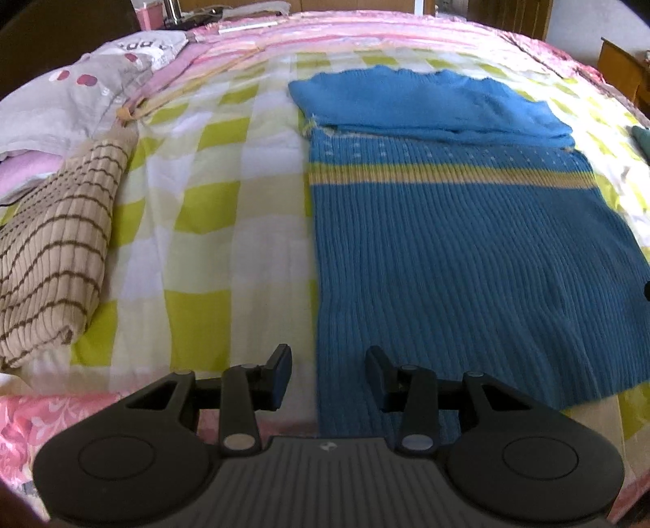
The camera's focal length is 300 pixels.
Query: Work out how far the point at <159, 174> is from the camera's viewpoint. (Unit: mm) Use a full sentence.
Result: The point at <159, 174> sits 266 millimetres from the camera.
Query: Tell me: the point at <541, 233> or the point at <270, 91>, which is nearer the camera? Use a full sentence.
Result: Measured from the camera, the closer of the point at <541, 233> and the point at <270, 91> is the point at <541, 233>.
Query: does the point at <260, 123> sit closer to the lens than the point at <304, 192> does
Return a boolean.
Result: false
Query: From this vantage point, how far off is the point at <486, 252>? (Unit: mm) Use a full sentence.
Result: Looking through the camera, the point at <486, 252> is about 199 millimetres away.
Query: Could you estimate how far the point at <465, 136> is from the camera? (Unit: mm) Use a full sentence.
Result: The point at <465, 136> lies at roughly 265 millimetres from the camera.
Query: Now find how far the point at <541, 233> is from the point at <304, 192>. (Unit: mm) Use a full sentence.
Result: The distance from the point at <304, 192> to the point at <541, 233> is 206 millimetres.
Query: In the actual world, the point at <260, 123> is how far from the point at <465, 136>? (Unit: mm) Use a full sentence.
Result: The direct distance between the point at <260, 123> and the point at <465, 136> works out to 223 millimetres.
